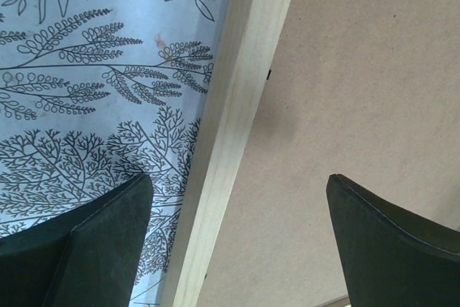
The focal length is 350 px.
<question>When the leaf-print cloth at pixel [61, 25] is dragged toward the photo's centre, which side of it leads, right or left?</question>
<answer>right</answer>
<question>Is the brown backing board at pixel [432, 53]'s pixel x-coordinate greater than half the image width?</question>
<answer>yes</answer>
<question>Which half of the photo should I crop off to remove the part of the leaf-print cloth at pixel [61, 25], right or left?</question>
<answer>left</answer>
